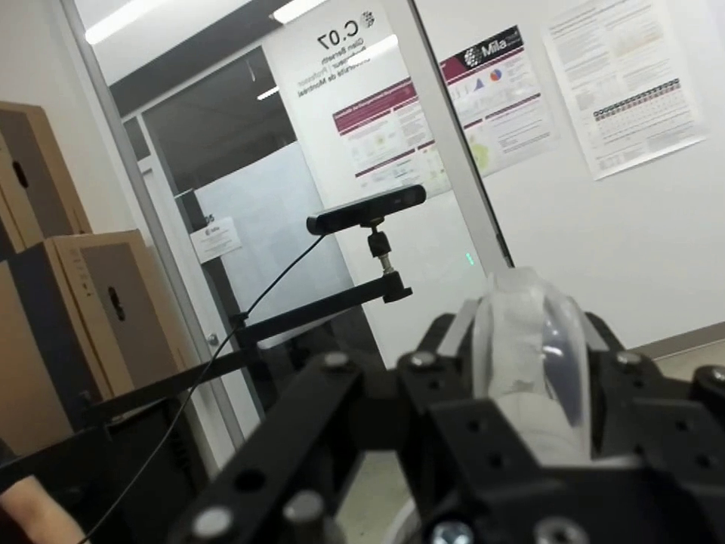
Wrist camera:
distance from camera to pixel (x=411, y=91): 10 ft
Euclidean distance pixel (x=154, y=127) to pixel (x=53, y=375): 7 ft
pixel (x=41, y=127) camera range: 10 ft
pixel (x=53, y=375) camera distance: 8 ft
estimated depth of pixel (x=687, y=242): 10 ft
